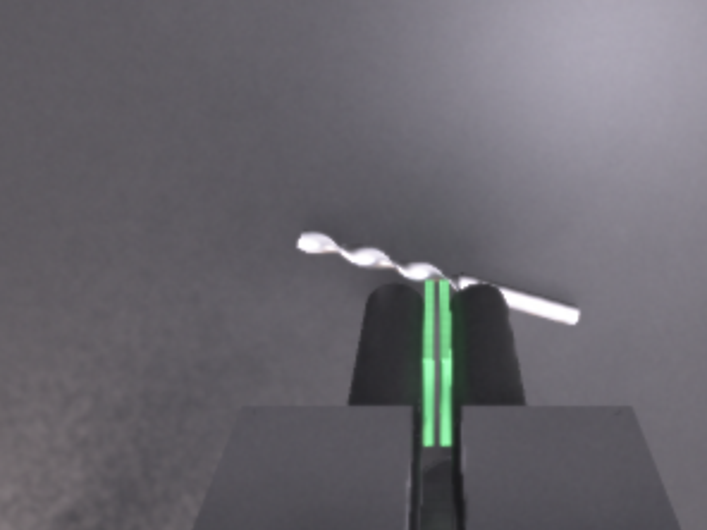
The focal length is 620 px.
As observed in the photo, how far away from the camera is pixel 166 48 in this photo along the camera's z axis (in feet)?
0.321

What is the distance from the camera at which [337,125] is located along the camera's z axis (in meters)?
0.101

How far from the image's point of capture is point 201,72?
9.9cm

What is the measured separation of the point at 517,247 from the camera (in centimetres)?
10.9

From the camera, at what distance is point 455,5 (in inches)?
3.53

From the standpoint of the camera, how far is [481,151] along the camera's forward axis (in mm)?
101
